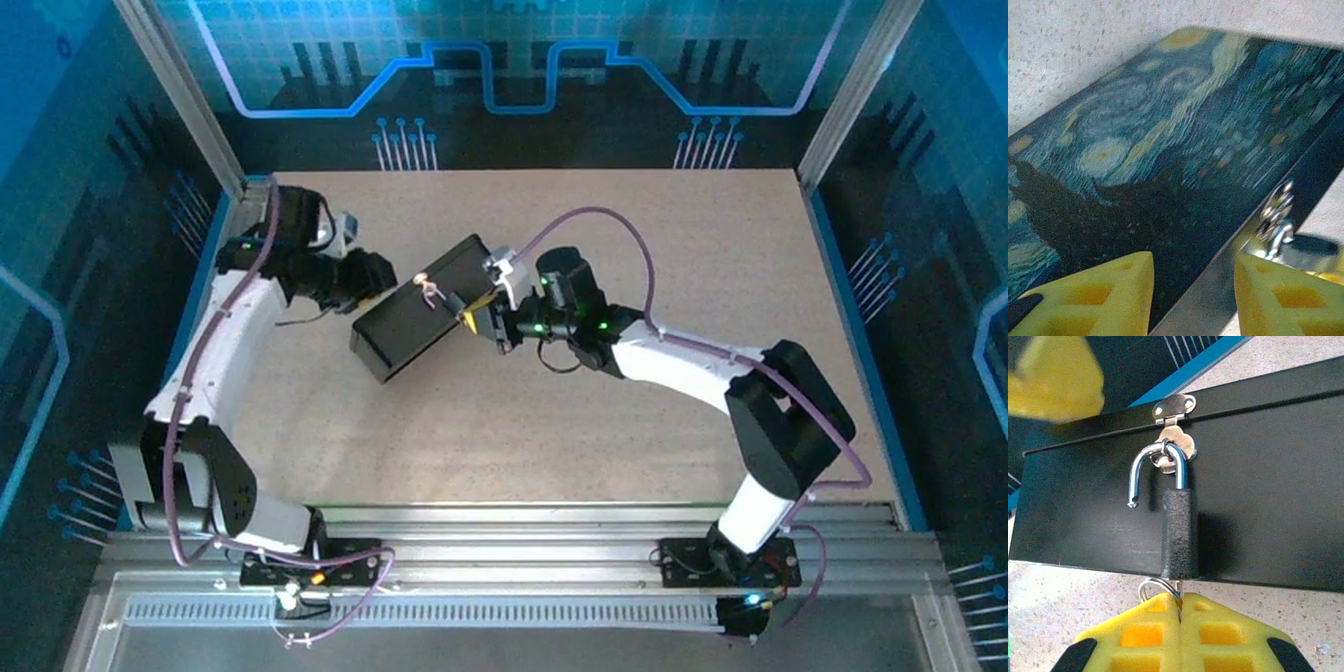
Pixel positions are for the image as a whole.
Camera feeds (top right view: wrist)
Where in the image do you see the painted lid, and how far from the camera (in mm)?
(1176, 132), 151 mm

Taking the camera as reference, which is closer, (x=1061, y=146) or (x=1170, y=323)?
(x=1170, y=323)

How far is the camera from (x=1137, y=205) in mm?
126

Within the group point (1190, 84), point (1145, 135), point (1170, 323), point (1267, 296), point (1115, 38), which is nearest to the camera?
point (1267, 296)

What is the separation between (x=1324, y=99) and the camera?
138mm

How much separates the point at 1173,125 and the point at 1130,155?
1.17 inches

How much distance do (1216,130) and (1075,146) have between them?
8.7 centimetres

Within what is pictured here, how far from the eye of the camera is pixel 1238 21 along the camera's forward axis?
13.37 inches

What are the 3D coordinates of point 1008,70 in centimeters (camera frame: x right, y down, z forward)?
(-13.5, -7.9, 22.6)

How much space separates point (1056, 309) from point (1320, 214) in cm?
51.2

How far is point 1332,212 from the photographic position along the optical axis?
0.500 m

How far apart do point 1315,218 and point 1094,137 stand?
17.37 inches

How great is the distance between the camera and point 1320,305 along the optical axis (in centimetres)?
6.0

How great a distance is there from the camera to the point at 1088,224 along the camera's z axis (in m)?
0.127

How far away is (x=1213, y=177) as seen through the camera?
0.409 ft

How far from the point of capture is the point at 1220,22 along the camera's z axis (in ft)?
1.068

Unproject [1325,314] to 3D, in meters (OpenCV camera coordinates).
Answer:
(0.031, 0.030, 0.055)

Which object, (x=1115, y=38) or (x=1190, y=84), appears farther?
(x=1115, y=38)
